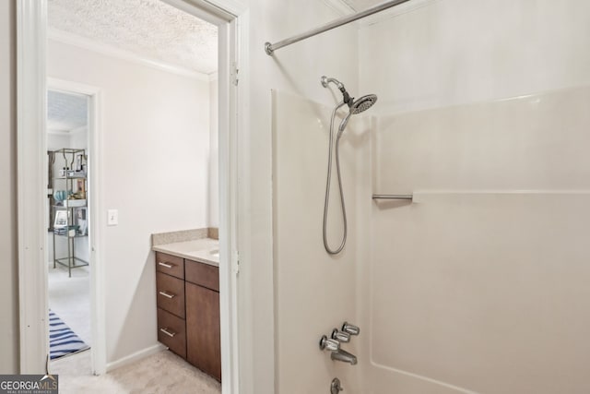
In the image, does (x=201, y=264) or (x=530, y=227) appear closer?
(x=530, y=227)

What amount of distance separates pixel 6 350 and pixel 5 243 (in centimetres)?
27

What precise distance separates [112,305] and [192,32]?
86.3 inches

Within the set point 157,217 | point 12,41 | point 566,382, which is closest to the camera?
point 12,41

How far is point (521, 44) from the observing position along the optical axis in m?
1.63

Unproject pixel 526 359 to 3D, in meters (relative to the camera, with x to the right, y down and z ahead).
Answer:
(1.18, 0.83, 1.63)

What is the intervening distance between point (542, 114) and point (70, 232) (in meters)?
6.85

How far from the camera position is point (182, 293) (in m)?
2.54

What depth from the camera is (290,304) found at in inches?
62.0

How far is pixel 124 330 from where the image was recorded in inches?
103

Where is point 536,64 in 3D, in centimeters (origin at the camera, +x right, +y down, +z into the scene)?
(121, -66, 159)

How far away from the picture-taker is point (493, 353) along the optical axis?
5.62 ft

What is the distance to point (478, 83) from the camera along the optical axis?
68.6 inches

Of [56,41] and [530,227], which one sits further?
[56,41]

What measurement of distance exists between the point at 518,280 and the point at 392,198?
0.78 m

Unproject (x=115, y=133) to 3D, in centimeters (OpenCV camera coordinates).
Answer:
(-144, -51, 256)

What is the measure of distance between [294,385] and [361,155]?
4.55 ft

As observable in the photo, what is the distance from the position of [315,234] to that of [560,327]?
4.16 ft

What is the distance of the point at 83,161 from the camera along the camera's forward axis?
18.4 feet

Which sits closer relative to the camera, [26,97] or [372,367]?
[26,97]

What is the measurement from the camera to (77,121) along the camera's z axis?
5.29 metres

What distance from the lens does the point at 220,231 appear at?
1379mm

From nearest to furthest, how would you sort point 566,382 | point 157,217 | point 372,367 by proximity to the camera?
point 566,382
point 372,367
point 157,217
